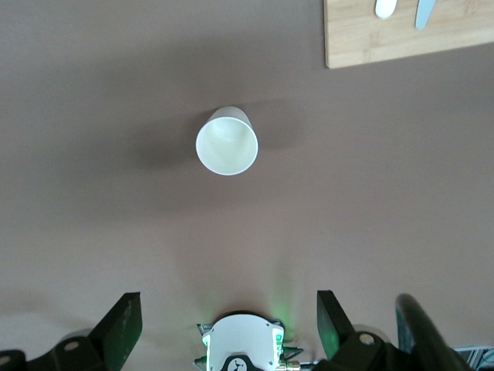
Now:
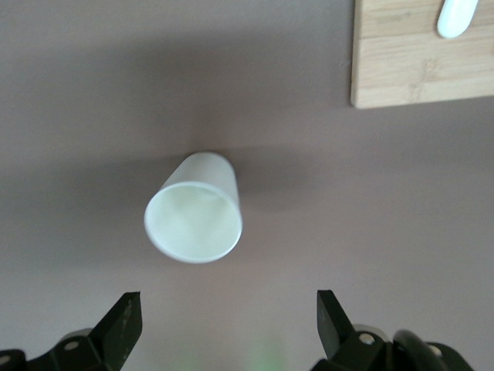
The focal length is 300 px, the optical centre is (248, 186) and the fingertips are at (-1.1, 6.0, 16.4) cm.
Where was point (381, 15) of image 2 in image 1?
[340, 6]
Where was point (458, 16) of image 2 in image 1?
[387, 4]
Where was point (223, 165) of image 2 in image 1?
[242, 113]
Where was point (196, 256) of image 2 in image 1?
[225, 172]
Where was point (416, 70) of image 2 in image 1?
[366, 40]
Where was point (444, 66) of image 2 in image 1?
[384, 37]
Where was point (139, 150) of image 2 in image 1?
[182, 108]
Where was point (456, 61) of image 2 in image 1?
[391, 33]
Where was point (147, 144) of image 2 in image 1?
[185, 105]
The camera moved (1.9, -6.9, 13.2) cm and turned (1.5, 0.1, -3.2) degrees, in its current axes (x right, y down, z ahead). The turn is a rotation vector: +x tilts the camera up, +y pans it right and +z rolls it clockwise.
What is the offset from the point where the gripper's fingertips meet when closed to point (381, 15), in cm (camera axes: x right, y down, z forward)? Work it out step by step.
In image 1: (340, 6)
Lens distortion: small
Without the rotation = (340, 6) rotated by (-1.5, -0.1, 3.2) degrees = (348, 22)
Disparity in x = 348 - 381 = -33 px
Pixels from centre = 348 - 248 = 100 px
Depth = (focal length · move right - pixels from centre · move ahead) / disparity = (300 · 1.9 - 100 · 13.2) / (-33) = (570 - 1320) / (-33) = -750 / (-33) = 22.7 cm
Right of the camera ≈ 10.2 cm
Down from the camera ≈ -13.1 cm
From the fingertips = (right, down, depth) - fingertips = (10.2, -13.1, 22.7) - (-1.1, 6.0, 16.4) = (11.3, -19.1, 6.3) cm
Between the fingers? no
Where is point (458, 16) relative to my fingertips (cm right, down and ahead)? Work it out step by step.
In image 1: (387, 4)
Lens distortion: small
Without the rotation = (387, 4) rotated by (-1.5, -0.1, 3.2) degrees = (394, 23)
Disparity in x = 394 - 458 = -64 px
Pixels from centre = 394 - 248 = 146 px
Depth = (focal length · move right - pixels from centre · move ahead) / disparity = (300 · 1.9 - 146 · 13.2) / (-64) = (570 - 1927.2) / (-64) = -1357.2 / (-64) = 21.2 cm
Right of the camera ≈ 15.0 cm
Down from the camera ≈ -12.2 cm
From the fingertips = (right, down, depth) - fingertips = (15.0, -12.2, 21.2) - (-1.1, 6.0, 16.4) = (16.1, -18.2, 4.8) cm
Between the fingers? no
